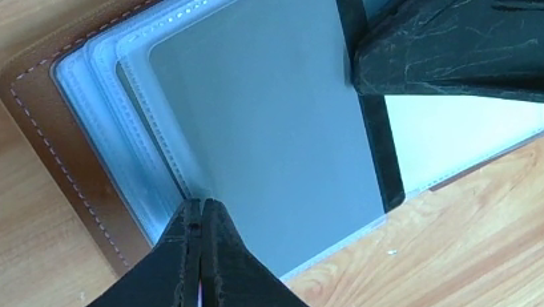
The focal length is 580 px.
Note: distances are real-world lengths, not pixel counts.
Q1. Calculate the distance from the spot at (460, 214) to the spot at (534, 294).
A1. About 8.0 centimetres

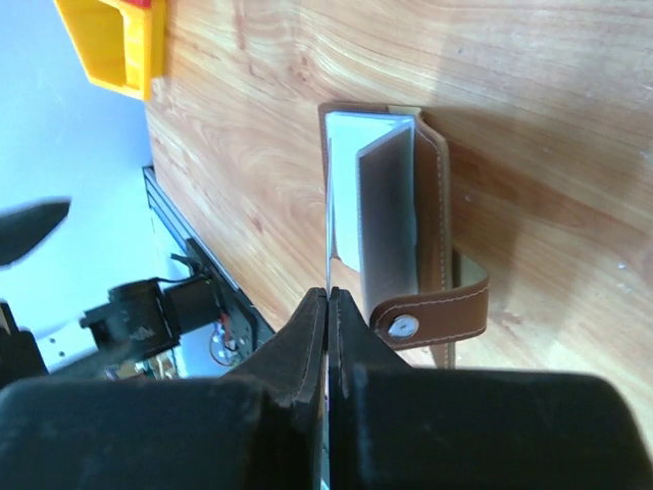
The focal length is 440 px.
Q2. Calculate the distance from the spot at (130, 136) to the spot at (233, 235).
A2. About 34.7 centimetres

